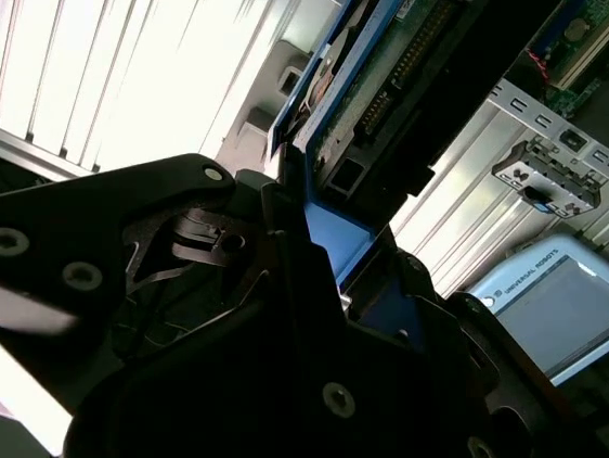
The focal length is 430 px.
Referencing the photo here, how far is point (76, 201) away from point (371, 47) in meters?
0.103

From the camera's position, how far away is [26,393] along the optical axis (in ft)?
0.212

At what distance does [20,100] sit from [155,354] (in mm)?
514

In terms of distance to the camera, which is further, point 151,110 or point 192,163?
point 151,110

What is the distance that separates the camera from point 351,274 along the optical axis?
0.139 metres

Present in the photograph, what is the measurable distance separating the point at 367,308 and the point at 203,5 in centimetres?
39.0

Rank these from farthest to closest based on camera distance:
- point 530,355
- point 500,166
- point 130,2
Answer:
point 530,355 → point 130,2 → point 500,166

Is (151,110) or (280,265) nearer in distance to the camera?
(280,265)

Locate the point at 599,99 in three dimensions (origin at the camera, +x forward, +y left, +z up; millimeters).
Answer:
(426, -292, 128)

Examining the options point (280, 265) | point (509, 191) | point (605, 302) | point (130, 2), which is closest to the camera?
point (280, 265)

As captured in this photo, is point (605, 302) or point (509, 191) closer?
point (509, 191)

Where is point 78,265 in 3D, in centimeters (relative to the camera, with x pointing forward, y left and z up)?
(6.9, 3.7, -0.6)

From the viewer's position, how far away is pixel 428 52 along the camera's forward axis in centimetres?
11.4

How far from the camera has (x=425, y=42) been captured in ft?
0.374

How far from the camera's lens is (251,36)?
42.5 centimetres

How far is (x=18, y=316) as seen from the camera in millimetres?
63

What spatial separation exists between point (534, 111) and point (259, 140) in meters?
0.276

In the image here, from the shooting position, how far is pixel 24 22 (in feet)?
1.369

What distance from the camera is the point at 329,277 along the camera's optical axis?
9.3cm

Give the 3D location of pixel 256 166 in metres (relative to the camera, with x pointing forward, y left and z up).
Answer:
(0.490, 0.056, 0.072)

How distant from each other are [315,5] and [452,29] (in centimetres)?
34.1

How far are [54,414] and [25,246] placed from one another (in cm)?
2.6

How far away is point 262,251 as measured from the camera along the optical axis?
0.327 ft
